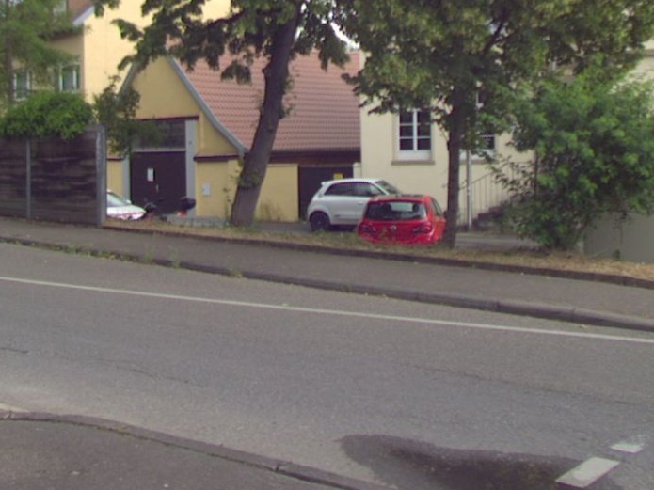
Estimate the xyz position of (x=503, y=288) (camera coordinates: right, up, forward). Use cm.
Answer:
(193, -45, 1069)

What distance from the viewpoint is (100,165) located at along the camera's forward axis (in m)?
18.5

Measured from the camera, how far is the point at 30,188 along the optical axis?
2051cm

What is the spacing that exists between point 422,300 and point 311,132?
25.8 metres

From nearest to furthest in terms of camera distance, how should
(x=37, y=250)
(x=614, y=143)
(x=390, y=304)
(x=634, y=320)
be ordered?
(x=634, y=320) → (x=390, y=304) → (x=614, y=143) → (x=37, y=250)

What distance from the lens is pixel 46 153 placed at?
20023mm

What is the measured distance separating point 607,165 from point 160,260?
626cm

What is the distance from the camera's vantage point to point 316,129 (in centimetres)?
3627

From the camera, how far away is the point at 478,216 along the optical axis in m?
28.9

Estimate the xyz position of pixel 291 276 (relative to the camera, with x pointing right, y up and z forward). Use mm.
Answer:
(-460, -383, 11804)

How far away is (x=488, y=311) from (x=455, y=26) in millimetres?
4116

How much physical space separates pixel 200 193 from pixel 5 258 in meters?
18.4

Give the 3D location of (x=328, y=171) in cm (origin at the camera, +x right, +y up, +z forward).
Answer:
(3, 236, 3095)

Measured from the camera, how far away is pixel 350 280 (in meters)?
11.4

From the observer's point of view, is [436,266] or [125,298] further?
[436,266]

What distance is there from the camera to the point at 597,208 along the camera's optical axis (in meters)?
12.5

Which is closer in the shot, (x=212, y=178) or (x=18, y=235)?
(x=18, y=235)

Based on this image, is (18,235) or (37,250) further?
(18,235)

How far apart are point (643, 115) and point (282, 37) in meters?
8.14

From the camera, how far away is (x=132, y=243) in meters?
16.1

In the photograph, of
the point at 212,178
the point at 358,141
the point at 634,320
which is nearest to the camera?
the point at 634,320

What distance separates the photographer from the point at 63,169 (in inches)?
766

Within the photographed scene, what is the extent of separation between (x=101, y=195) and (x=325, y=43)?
242 inches
